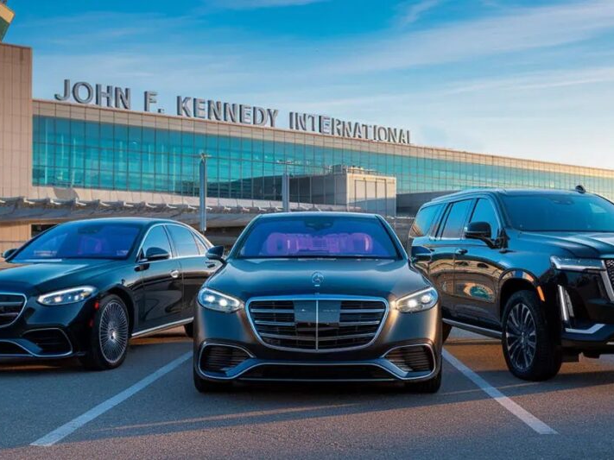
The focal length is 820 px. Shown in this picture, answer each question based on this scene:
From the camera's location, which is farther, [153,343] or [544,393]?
[153,343]

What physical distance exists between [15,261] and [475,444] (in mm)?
6271

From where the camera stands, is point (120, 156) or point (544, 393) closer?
point (544, 393)

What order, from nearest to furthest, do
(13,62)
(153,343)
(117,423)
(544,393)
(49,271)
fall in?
(117,423) < (544,393) < (49,271) < (153,343) < (13,62)

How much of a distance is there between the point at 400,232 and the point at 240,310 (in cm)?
6399

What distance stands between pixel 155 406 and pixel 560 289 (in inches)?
143

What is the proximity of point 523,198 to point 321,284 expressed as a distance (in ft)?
11.8

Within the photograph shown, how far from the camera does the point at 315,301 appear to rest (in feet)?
20.5

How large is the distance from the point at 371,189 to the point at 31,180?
3130 cm

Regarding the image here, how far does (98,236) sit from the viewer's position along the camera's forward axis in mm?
9868

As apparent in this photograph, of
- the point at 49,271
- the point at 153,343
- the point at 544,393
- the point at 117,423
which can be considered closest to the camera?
the point at 117,423

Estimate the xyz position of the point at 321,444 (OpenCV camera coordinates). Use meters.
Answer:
(0.09, 1.36, 5.17)

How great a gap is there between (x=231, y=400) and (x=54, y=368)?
107 inches

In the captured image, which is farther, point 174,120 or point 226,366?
point 174,120

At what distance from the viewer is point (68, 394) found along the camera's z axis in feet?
23.0

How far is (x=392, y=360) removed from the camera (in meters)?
6.28

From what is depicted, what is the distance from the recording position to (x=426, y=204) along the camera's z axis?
11.7 metres

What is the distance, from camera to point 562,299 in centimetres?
722

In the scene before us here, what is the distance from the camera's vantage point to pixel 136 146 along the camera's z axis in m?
67.3

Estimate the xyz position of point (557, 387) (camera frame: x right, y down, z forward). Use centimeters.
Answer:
(227, 142, 738)

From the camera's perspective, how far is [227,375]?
249 inches

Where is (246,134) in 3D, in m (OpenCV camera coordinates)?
(-5.51, -8.74, 74.72)

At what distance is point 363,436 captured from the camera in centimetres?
539
